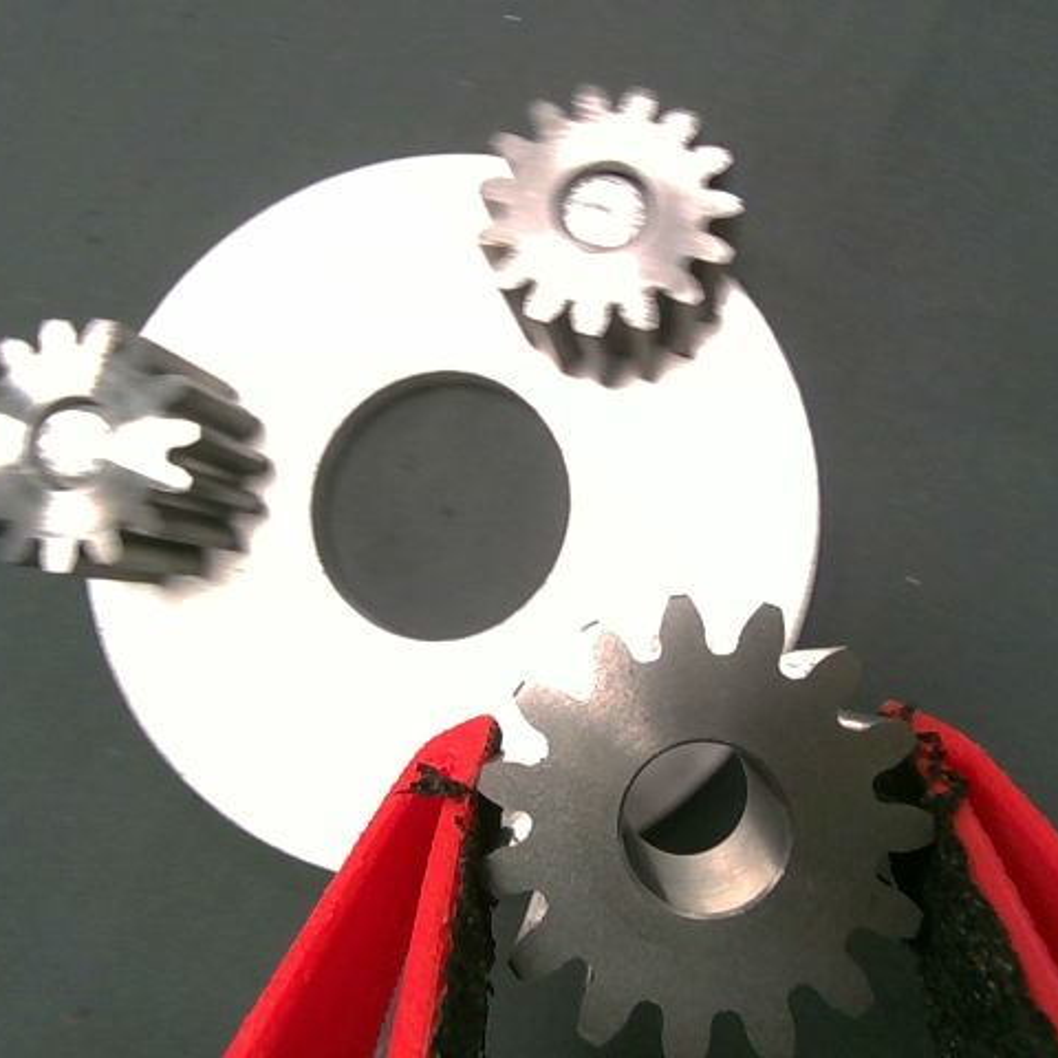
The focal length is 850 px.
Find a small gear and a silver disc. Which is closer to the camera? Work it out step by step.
Small gear: pixel (609, 258), depth ~ 13.0 cm
Silver disc: pixel (289, 706), depth ~ 15.1 cm
Comparison: 13.0 < 15.1
Answer: small gear
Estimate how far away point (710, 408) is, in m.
0.153
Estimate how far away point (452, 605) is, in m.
0.157
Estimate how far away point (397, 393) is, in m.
0.162
